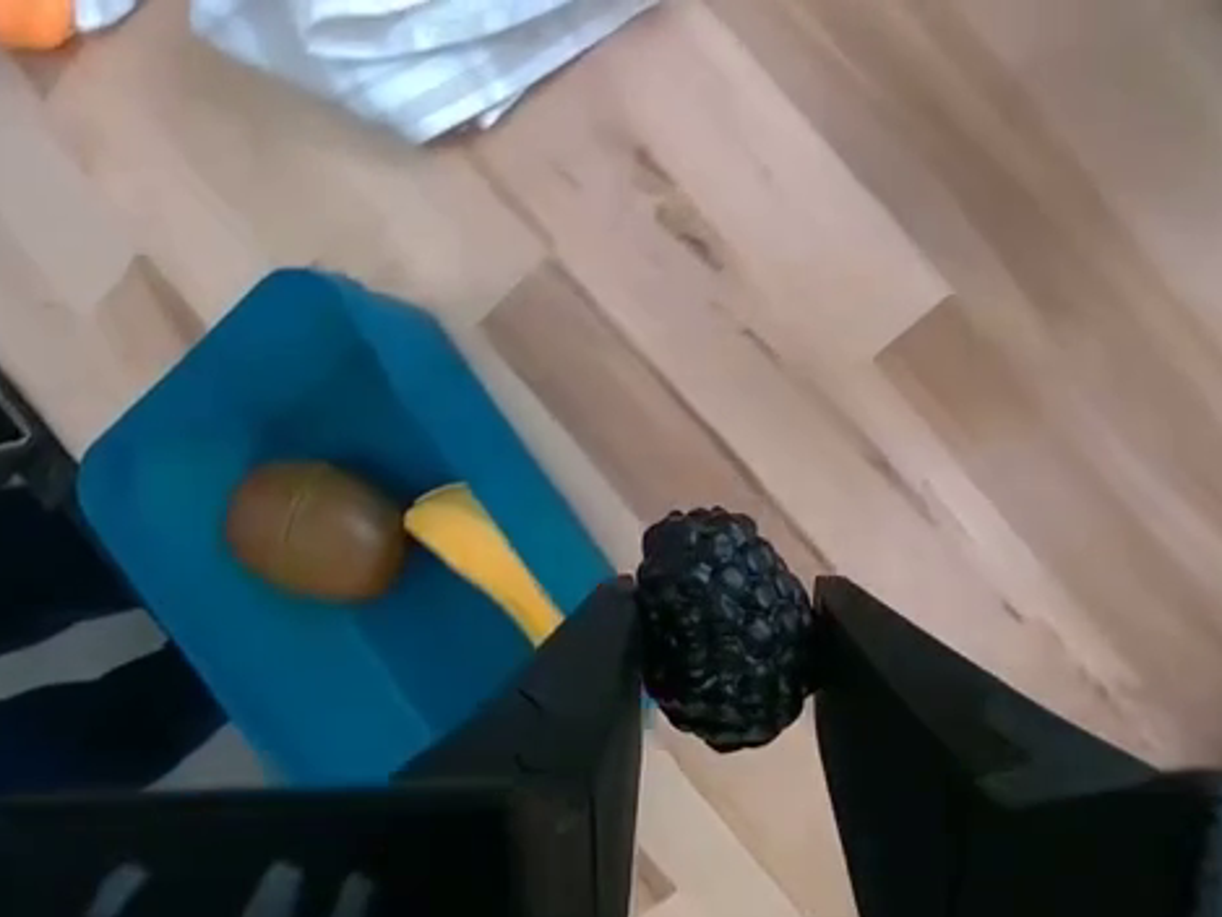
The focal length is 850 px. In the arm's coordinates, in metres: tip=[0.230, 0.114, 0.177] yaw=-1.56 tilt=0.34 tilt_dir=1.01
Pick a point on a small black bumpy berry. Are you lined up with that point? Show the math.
Small black bumpy berry: at (723, 629)
Going straight down, the gripper lands at: (737, 611)
Gap right in the picture: about 0.001 m
Gap up in the picture: about 0.003 m
Picture right, in the arm's axes = (cos(yaw), sin(yaw)) = (cos(-1.56), sin(-1.56)) = (0.011, -1.000)
Picture up, in the arm's axes = (-sin(yaw), cos(yaw)) = (1.000, 0.011)
Move = gap right * picture right + gap up * picture up = 0.001 * (0.011, -1.000) + 0.003 * (1.000, 0.011) = (0.003, -0.001) m
New position = tip + move = (0.230, 0.114) + (0.003, -0.001) = (0.233, 0.113) m
Distance to move = sqrt(0.003^2 + (-0.001)^2) = 0.003 m
Lined up (within 0.02 m)? 0.003 < 0.02, so yes
